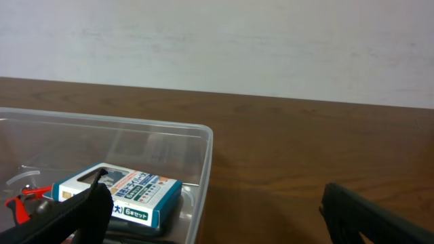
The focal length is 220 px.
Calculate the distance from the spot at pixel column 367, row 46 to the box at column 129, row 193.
Around 587 mm, point to point.
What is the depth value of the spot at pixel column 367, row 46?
Roughly 513 mm.
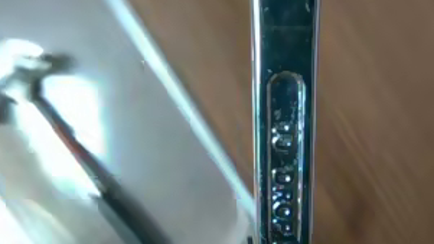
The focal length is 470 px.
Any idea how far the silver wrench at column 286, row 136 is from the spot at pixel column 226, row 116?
273 mm
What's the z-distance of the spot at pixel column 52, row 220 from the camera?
Approximately 365 mm.
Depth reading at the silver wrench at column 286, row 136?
Approximately 77 mm.
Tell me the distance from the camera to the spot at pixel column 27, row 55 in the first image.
Approximately 602 mm.
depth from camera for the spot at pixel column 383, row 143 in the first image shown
It's roughly 437 mm from the lens.
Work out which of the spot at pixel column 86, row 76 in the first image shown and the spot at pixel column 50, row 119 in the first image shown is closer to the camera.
The spot at pixel column 50, row 119 in the first image shown is the nearer one.
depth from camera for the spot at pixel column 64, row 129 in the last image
360 mm.
